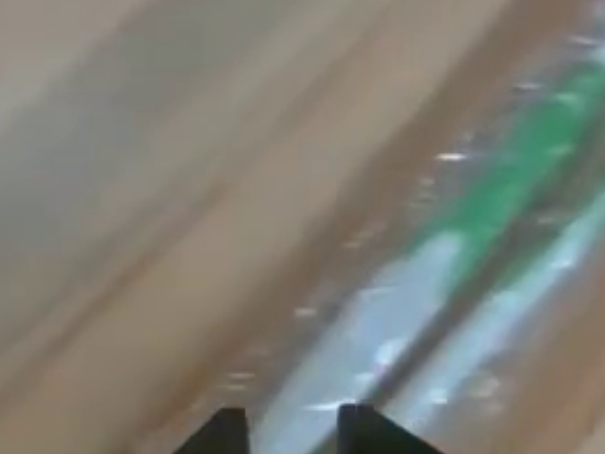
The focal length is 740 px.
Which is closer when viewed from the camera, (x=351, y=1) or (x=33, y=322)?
(x=33, y=322)

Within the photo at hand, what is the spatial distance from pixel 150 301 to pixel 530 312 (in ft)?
0.26

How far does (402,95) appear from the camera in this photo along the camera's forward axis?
0.521ft

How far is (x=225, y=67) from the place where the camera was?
0.491 ft

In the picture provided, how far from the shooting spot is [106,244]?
14.1cm

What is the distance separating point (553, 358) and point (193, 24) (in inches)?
4.02

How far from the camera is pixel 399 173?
0.16 metres

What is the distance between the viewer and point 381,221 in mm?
155

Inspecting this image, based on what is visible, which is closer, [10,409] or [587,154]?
[10,409]

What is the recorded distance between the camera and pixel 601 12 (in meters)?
0.17

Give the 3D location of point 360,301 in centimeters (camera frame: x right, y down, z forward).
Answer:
(1.1, 1.5, 15.0)

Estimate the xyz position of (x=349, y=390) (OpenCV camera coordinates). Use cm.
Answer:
(0.9, 3.3, 14.8)

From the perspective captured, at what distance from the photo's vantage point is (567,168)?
165mm

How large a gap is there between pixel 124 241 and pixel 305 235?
0.118 ft

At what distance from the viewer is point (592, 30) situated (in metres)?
0.17

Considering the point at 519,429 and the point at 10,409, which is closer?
the point at 10,409

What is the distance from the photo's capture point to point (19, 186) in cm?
13.8

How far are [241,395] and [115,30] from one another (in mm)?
75

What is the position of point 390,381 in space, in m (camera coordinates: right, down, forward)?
(0.018, 0.031, 0.150)

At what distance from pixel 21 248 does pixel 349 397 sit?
70 millimetres
